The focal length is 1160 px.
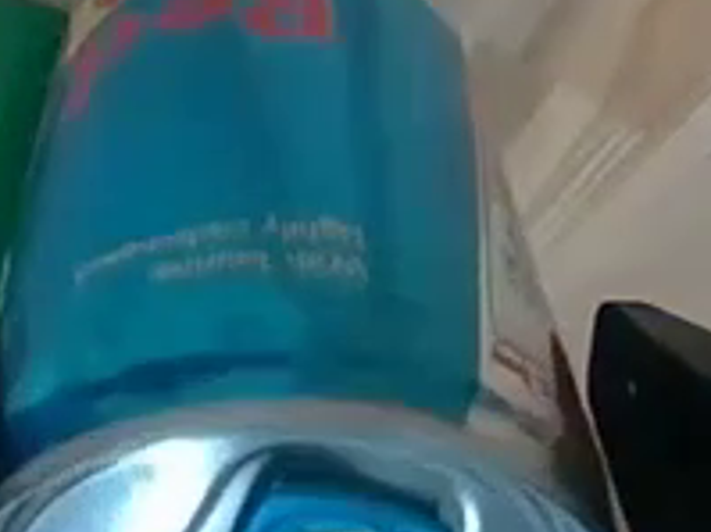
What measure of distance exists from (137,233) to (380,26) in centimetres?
4.0

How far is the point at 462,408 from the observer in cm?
8.5

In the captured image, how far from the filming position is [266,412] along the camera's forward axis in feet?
0.26

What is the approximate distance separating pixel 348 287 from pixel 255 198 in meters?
0.01

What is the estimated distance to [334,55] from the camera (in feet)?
0.36

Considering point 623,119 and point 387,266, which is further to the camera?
point 623,119

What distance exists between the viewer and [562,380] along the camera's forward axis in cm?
10.2

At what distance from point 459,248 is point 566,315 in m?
0.16

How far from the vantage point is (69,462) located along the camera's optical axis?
0.08 m

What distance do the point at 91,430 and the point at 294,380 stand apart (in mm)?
15

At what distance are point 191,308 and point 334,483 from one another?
0.02 meters

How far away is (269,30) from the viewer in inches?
4.42

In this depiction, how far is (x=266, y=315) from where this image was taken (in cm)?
8.4

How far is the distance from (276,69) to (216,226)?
0.02 meters

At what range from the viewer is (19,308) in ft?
0.31

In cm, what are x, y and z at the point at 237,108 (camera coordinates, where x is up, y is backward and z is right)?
(1.4, -10.2, -1.1)

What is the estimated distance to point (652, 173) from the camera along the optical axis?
231 mm

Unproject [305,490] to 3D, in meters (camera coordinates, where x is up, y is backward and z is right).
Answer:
(-0.015, -0.082, -0.004)

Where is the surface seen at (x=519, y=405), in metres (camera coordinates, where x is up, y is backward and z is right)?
(-0.010, -0.090, 0.012)
